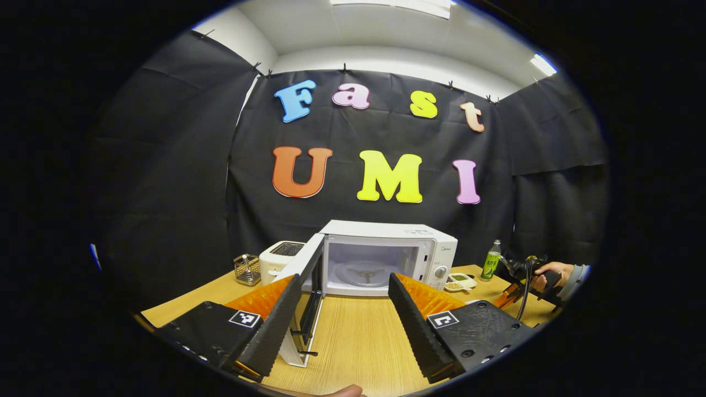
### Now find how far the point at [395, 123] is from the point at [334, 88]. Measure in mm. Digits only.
450

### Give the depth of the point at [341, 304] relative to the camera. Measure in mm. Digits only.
424

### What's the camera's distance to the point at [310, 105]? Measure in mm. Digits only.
863

